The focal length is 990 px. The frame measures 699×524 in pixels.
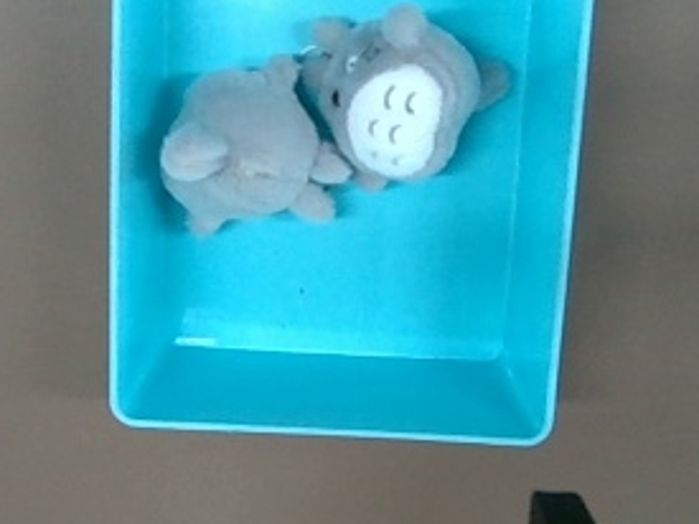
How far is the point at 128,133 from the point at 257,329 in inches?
6.86

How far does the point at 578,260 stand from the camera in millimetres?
632

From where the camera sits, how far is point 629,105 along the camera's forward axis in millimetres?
607

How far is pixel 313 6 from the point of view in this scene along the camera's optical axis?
0.588 m

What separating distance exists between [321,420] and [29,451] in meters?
0.224

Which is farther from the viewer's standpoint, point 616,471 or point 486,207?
point 616,471

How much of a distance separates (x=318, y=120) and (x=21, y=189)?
0.194m

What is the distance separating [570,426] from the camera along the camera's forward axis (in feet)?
2.174

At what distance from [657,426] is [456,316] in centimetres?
15.2

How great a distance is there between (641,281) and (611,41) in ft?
0.501

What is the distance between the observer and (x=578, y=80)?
0.506m

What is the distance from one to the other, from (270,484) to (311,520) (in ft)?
0.122

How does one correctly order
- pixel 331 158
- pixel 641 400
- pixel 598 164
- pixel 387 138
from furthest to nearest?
pixel 641 400
pixel 598 164
pixel 331 158
pixel 387 138

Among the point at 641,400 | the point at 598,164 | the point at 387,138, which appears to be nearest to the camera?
the point at 387,138

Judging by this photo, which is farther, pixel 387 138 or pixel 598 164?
pixel 598 164

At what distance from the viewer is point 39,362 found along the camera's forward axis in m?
0.643

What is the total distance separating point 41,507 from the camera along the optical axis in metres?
0.671

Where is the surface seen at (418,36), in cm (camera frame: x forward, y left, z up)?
(52.6, -3.7, 12.2)

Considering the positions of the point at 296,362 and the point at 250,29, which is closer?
the point at 250,29

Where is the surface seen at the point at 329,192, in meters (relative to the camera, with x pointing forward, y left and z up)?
(0.616, 0.013, 0.044)

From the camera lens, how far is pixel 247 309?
2.089 feet

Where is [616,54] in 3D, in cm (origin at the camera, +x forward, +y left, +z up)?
(59.9, -16.2, 12.7)

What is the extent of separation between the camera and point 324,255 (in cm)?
62.9
